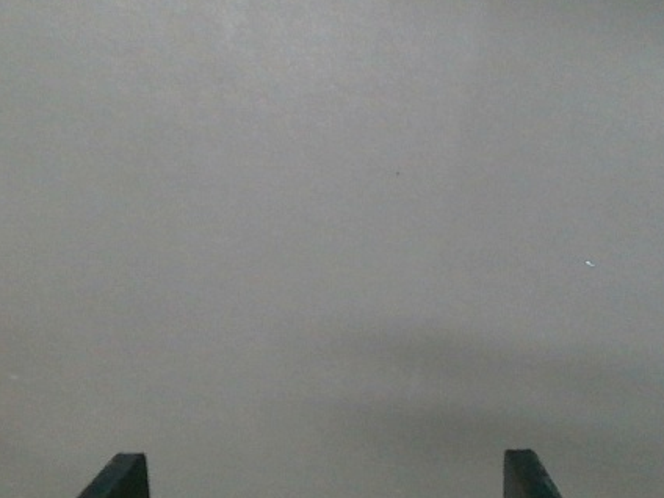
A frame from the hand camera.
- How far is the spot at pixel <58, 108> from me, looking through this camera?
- Maybe 54.6 cm.
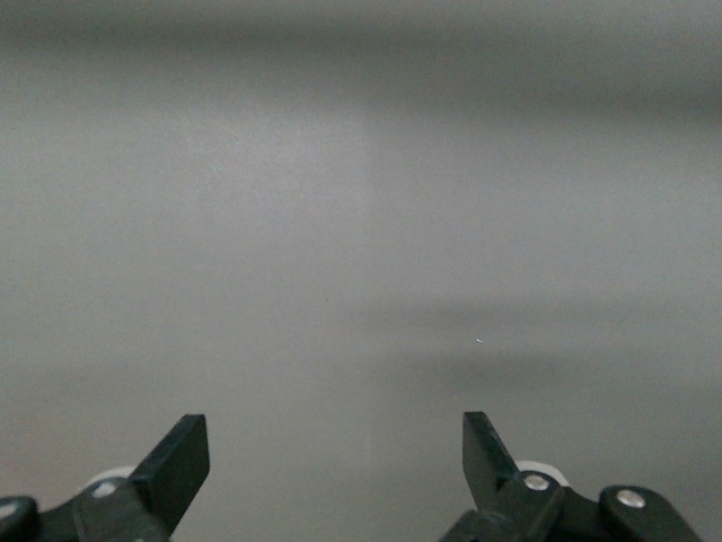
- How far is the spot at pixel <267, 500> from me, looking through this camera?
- Maybe 56.7 cm.
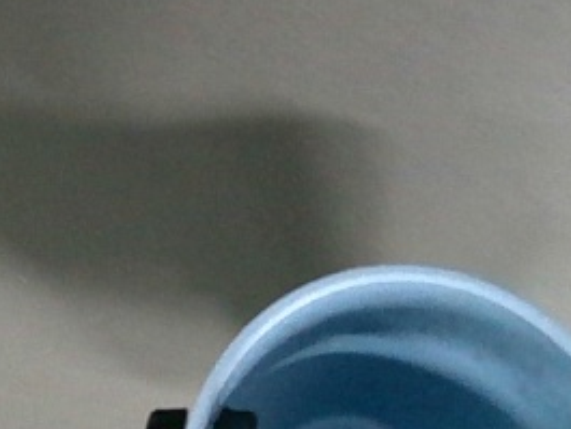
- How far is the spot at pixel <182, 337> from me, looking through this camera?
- Maybe 22.8 cm.
